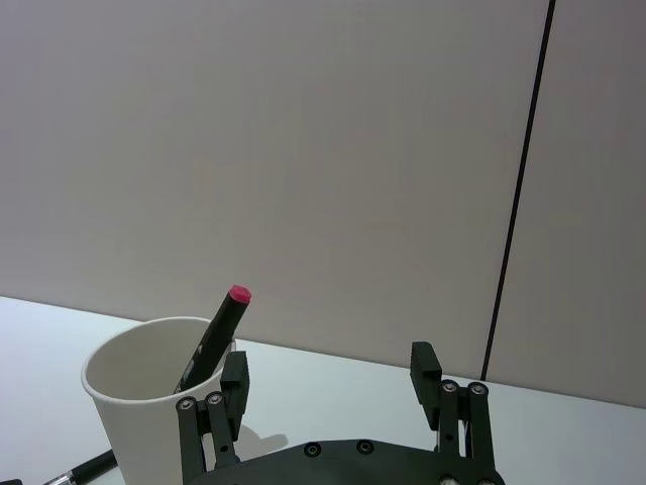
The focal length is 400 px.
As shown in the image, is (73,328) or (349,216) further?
(73,328)

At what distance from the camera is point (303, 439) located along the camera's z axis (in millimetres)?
335

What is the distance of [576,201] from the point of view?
314mm

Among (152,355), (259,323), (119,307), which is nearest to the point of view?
(152,355)

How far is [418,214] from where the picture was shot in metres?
0.355

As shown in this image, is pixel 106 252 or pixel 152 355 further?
pixel 106 252

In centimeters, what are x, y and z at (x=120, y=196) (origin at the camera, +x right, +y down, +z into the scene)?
(-22.2, -5.1, 44.0)

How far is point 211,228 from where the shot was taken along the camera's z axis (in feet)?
1.385

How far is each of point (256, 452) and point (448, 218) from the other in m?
0.255

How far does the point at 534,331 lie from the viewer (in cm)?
36.3

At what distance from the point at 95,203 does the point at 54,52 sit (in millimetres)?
158

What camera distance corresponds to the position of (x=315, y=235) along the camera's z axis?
39.1 centimetres

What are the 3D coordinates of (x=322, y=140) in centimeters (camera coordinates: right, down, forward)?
(0.2, -9.1, 35.6)

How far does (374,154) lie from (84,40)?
1.001 ft

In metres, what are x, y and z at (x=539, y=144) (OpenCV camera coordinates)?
(0.171, -0.076, 0.308)

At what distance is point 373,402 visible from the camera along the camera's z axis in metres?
0.371

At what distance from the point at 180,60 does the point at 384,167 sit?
213 mm

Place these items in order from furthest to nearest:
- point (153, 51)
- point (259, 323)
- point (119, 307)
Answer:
point (119, 307) → point (259, 323) → point (153, 51)

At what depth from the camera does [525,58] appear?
0.953 feet

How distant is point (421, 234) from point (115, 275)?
1.201 ft

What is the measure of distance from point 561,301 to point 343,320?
202 mm

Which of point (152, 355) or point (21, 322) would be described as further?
point (21, 322)

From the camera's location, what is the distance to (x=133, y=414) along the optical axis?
208 millimetres
